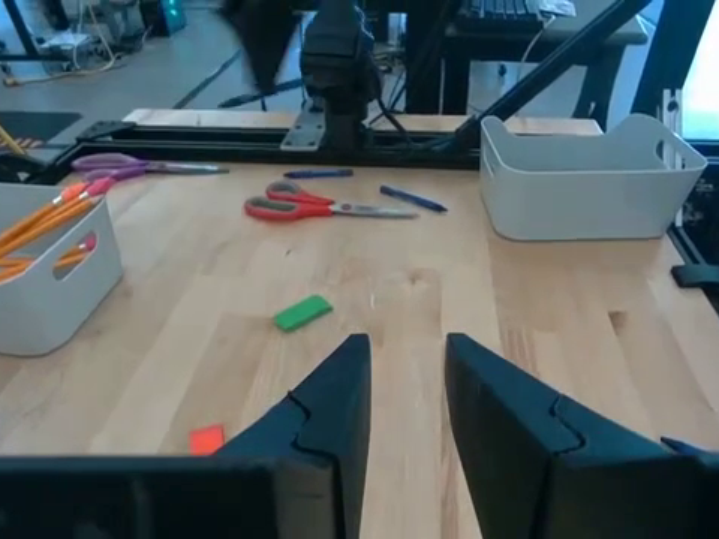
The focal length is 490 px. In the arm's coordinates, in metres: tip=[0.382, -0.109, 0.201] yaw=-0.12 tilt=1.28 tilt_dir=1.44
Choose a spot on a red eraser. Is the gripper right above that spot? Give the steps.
Red eraser: pixel (205, 439)
Going straight down, the gripper lands: below the image
Offset right in the image: about -0.115 m
Offset up in the image: about 0.117 m
Image right, in the arm's axes = (cos(yaw), sin(yaw)) = (cos(-0.12), sin(-0.12)) = (0.993, -0.120)
Image up, in the arm's axes = (-sin(yaw), cos(yaw)) = (0.120, 0.993)
Move = offset right * image right + offset up * image up = -0.115 * (0.993, -0.120) + 0.117 * (0.120, 0.993) = (-0.100, 0.130) m
New position = tip + move = (0.382, -0.109) + (-0.100, 0.130) = (0.282, 0.021) m
Length of the move = sqrt((-0.100)^2 + 0.130^2) = 0.164 m
Lined up (within 0.02 m)? 0.164 >= 0.02, so no
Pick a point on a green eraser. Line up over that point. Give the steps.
Green eraser: pixel (312, 307)
Going straight down, the gripper lands: below the image
Offset right in the image: about -0.054 m
Offset up in the image: about 0.243 m
Image right, in the arm's axes = (cos(yaw), sin(yaw)) = (cos(-0.12), sin(-0.12)) = (0.993, -0.120)
Image up, in the arm's axes = (-sin(yaw), cos(yaw)) = (0.120, 0.993)
Move = offset right * image right + offset up * image up = -0.054 * (0.993, -0.120) + 0.243 * (0.120, 0.993) = (-0.024, 0.248) m
New position = tip + move = (0.382, -0.109) + (-0.024, 0.248) = (0.358, 0.139) m
Length of the move = sqrt((-0.024)^2 + 0.248^2) = 0.249 m
Lined up before the move (within 0.02 m)? 0.249 >= 0.02, so no
